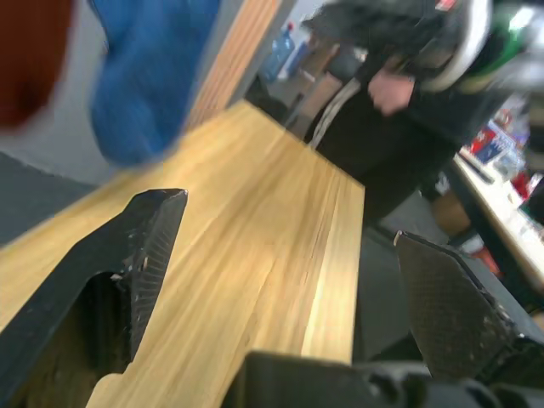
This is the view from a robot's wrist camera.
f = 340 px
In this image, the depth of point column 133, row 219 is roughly 7.4 cm.
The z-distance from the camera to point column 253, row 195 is 38.5 cm.
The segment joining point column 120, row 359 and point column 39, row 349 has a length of 2.1 cm.
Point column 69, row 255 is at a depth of 6.4 cm.
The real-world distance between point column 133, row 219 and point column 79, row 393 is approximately 3.4 cm.
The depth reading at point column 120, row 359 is 6.9 cm.
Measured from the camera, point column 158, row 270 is 8.1 cm away.
